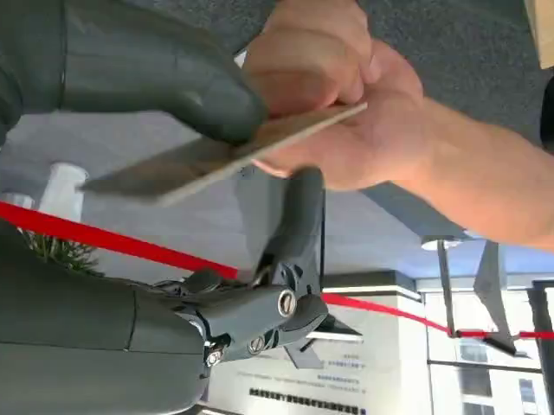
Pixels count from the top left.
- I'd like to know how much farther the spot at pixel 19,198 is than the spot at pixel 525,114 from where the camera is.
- Approximately 3.9 feet
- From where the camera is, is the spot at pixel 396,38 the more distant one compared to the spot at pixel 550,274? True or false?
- False
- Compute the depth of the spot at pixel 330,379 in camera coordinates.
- Approximately 14.2 feet
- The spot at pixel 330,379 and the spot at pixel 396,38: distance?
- Approximately 12.9 feet
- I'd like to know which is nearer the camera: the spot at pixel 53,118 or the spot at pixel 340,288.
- The spot at pixel 53,118
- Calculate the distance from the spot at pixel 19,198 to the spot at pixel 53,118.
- Approximately 4.6 feet
